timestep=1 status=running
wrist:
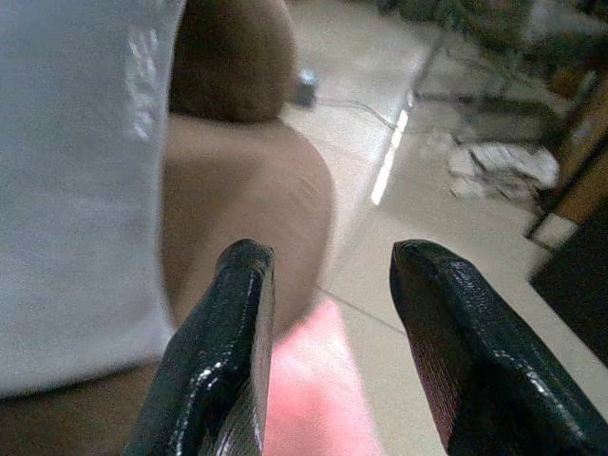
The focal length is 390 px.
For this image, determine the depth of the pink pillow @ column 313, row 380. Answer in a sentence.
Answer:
The pink pillow @ column 313, row 380 sits about 454 millimeters away.
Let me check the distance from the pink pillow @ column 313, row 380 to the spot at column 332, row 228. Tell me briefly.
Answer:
approx 229 millimeters
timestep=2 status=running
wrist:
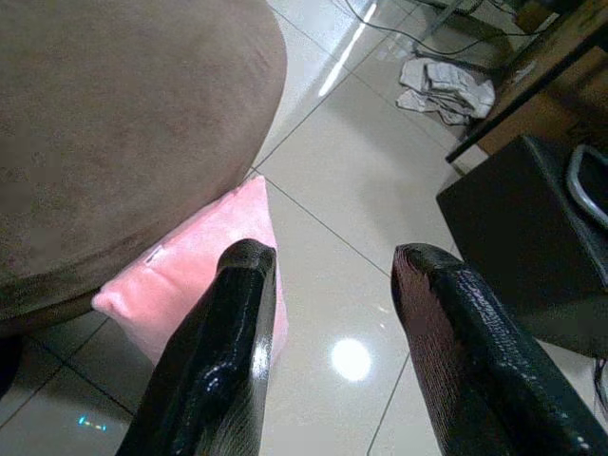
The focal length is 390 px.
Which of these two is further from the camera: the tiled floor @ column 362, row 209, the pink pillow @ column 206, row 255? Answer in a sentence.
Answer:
The tiled floor is further away.
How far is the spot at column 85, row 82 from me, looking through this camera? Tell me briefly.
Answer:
Looks like 415 millimeters.
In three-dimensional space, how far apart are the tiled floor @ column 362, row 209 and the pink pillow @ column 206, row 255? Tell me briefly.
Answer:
623 millimeters
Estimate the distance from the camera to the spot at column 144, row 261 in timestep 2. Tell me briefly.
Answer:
Somewhere near 444 millimeters.
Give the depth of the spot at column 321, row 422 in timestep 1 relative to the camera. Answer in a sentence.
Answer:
The spot at column 321, row 422 in timestep 1 sits about 438 millimeters away.
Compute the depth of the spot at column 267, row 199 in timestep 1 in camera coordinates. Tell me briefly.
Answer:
About 536 millimeters from the camera.
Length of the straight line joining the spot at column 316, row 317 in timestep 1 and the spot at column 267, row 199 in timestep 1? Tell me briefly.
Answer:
Estimated: 173 millimeters.
